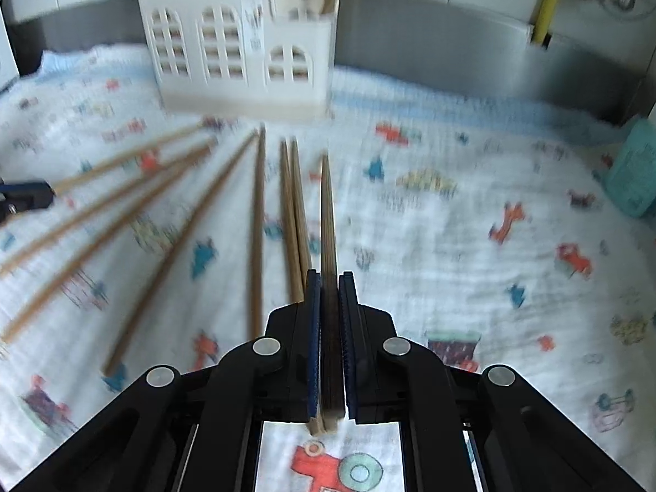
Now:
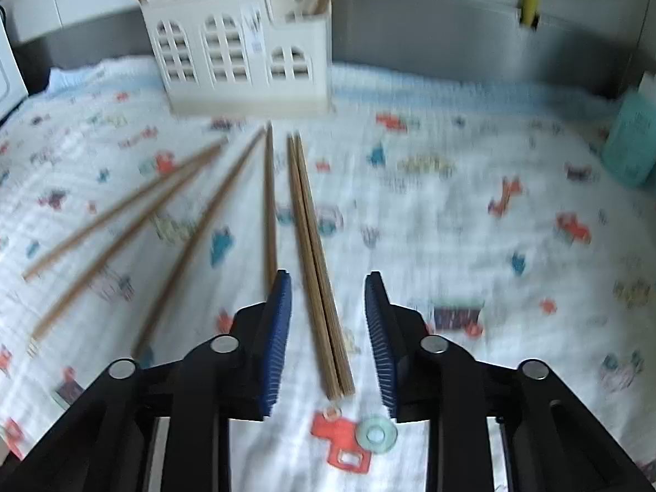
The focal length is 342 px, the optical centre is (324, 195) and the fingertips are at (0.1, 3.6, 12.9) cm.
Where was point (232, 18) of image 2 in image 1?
[232, 10]
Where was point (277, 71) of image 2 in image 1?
[275, 71]
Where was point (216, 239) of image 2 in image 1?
[198, 250]
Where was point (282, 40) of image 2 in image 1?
[283, 38]
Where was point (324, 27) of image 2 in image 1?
[328, 28]
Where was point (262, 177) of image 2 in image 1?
[251, 184]
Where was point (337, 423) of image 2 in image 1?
[320, 459]
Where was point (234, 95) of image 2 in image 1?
[228, 93]
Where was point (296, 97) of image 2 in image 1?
[293, 100]
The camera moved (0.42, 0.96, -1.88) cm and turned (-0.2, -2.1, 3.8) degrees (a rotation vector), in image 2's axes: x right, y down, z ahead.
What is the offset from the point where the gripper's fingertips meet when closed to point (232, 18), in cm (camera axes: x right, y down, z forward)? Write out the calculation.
Same point in image 1: (232, 10)
Lens distortion: too large to triangulate
Depth ≈ 27.2 cm
Right of the camera ≈ -8.3 cm
Down from the camera ≈ -16.1 cm
Offset = (right, down, depth) − fingertips = (-8.3, -16.1, 27.2) − (0.1, 3.6, 12.9) = (-8.4, -19.7, 14.3) cm
If I closed now, would that point be between the fingertips? no
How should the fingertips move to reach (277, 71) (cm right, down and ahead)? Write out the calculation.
Same point in image 1: (275, 71)
Lens distortion: small
Corrected for the turn = (275, 71) rotated by (0.2, 2.1, -3.8) degrees = (280, 73)
Shift in x = 280 − 277 = 3 px, too small to triangulate
Depth ≈ 31.3 cm
Right of the camera ≈ -4.6 cm
Down from the camera ≈ -12.1 cm
Offset = (right, down, depth) − fingertips = (-4.6, -12.1, 31.3) − (0.1, 3.6, 12.9) = (-4.7, -15.7, 18.4) cm
If I closed now, would that point be between the fingertips? no
